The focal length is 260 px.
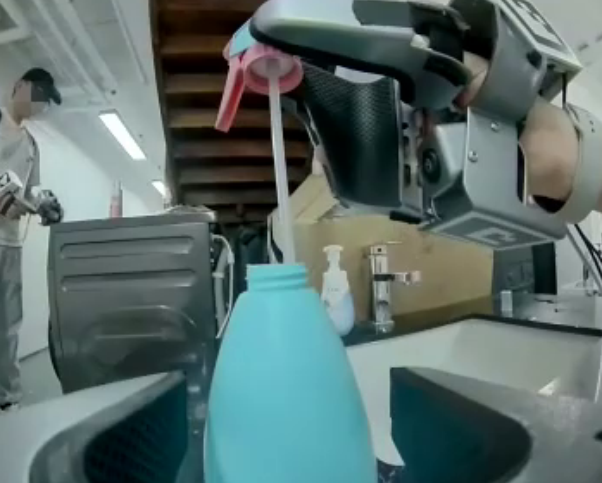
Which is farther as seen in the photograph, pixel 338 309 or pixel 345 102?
pixel 338 309

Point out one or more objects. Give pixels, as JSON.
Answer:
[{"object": "white dip tube", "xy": [280, 166]}, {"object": "teal bottle", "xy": [285, 439]}]

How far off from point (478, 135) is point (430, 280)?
1.940ft

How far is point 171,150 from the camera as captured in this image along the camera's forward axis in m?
1.95

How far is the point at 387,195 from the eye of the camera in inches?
6.08

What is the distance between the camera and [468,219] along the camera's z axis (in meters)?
0.11

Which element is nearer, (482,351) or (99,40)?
(482,351)

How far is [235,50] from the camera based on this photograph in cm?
14.2

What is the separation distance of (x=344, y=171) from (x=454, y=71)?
82 mm

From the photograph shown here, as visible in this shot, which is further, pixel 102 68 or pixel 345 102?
pixel 102 68

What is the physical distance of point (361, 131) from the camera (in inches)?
5.84

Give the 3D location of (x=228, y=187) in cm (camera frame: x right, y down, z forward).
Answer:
(-70.4, -53.6, 245.9)

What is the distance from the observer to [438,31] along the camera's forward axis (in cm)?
10.0

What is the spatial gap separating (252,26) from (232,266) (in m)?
0.70

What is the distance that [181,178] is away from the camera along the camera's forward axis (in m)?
2.17

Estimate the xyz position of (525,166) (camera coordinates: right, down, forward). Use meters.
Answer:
(0.108, -0.037, 0.102)

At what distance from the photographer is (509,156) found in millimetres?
100
